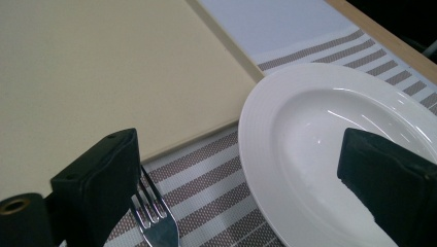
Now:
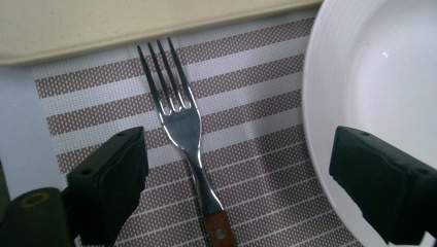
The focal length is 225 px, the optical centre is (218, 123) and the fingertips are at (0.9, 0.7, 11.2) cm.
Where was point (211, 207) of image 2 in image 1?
out of view
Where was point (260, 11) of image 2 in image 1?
[203, 133]
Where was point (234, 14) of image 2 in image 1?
[186, 139]
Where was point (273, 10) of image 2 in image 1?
[212, 130]
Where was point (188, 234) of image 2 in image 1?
out of view
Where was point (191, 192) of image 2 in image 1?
out of view
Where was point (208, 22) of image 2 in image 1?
[169, 148]
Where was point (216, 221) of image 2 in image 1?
out of view
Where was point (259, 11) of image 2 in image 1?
[202, 133]
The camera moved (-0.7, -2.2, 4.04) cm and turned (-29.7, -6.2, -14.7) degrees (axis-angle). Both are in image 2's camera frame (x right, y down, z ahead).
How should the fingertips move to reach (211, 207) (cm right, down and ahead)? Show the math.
Same point in image 1: out of view, so can't triangulate
Estimated depth ≈ 13.9 cm
Right of the camera = (x − centre x) × depth ÷ focal length = (211 − 218) × 13.9 ÷ 225 = -0.4 cm
Down from the camera = (y − centre y) × depth ÷ focal length = (207 − 123) × 13.9 ÷ 225 = 5.2 cm
Offset = (right, down, depth) − fingertips = (-0.4, 5.2, 13.9) − (0.9, 0.7, 11.2) = (-1.3, 4.5, 2.7) cm
Between the fingers? no
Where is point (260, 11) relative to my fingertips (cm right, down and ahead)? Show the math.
Same point in image 1: (203, 133)
Lens distortion: small
Without the rotation = (203, 133) rotated by (29.7, 6.2, 14.7) degrees = (242, 7)
Parallax in x = 242 − 260 = -18 px
Pixels from centre = 242 − 218 = 24 px
Depth = (focal length × move right − pixels from centre × move ahead) ÷ parallax = (225 × (-0.7) − 24 × 4.04) ÷ (-18) = (-157.5 − 96.96) ÷ (-18) = -254.46 ÷ (-18) = 14.1 cm
Right of the camera = (x − centre x) × depth ÷ focal length = (260 − 218) × 14.1 ÷ 225 = 2.6 cm
Down from the camera = (y − centre y) × depth ÷ focal length = (11 − 123) × 14.1 ÷ 225 = -7.0 cm
Offset = (right, down, depth) − fingertips = (2.6, -7.0, 14.1) − (0.9, 0.7, 11.2) = (1.7, -7.7, 2.9) cm
Between the fingers? no
